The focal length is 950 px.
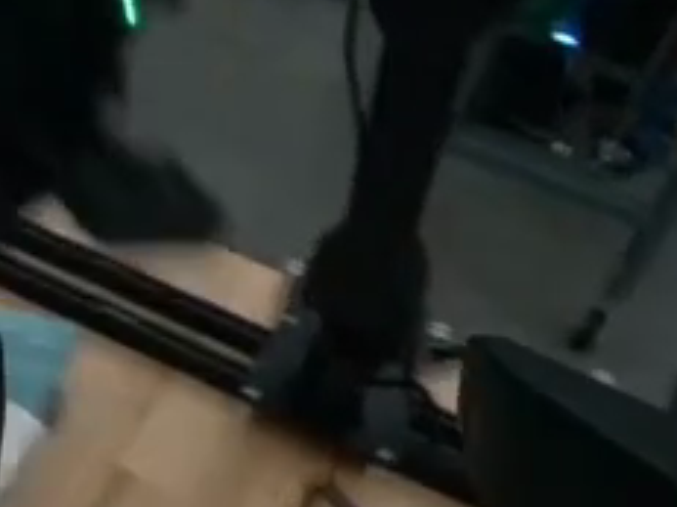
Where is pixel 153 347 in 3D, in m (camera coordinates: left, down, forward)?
(0.148, 0.075, 0.749)

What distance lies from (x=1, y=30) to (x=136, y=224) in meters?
0.07

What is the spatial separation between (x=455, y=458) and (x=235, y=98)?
2.52 m

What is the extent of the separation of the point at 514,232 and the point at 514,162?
0.26m

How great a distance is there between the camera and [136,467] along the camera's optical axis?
2.126 feet

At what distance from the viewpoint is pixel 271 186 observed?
8.955 ft

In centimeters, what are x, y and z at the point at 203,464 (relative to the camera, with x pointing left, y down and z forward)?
(9.7, 15.0, 67.5)

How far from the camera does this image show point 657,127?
3483mm

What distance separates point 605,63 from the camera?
348.5 cm

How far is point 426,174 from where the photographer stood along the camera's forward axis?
1.993 feet

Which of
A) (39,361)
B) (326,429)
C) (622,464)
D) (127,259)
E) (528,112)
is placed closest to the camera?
(622,464)

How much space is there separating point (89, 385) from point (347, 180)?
7.352 ft

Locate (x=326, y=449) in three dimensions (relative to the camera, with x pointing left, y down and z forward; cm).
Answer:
(1.2, 14.9, 73.6)

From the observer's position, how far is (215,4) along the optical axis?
3784mm

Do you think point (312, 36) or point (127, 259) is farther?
point (312, 36)

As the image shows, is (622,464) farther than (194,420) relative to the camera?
No

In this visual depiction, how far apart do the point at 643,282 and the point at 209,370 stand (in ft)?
7.92

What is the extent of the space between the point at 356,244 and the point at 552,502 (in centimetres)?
55.8

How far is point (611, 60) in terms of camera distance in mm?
3480

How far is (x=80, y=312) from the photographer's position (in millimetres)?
749

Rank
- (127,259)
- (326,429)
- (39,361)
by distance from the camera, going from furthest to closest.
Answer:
(127,259), (326,429), (39,361)

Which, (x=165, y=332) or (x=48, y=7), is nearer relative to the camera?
(x=48, y=7)

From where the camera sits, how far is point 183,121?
2.88m
